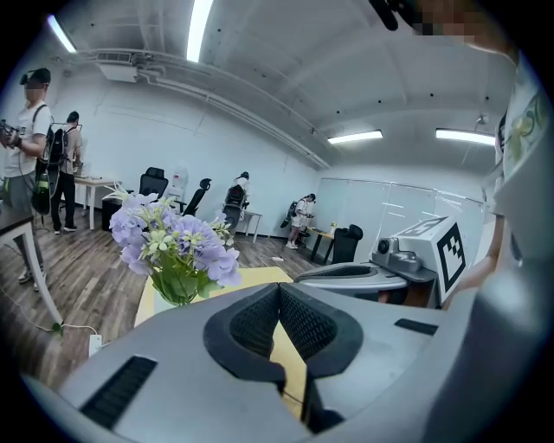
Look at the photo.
What's the range from the camera to the point at column 275, row 112?
A: 3.21 m B: 1.74 m C: 5.93 m
A
What's the range from the camera to the point at column 184, row 178?
A: 1.27 m B: 0.31 m C: 0.62 m D: 2.56 m
D
What's the range from the camera to the point at column 213, row 184?
A: 4.80 m B: 7.43 m C: 11.51 m D: 3.10 m
D
What's the range from the camera to the point at column 175, row 155?
A: 2.42 m B: 1.48 m
A
What's the range from the camera to the point at column 230, row 126?
A: 12.49 m B: 6.09 m C: 25.62 m D: 2.97 m
D
What's the range from the camera to the point at column 342, row 108?
A: 1.33 m B: 1.93 m C: 2.81 m
C
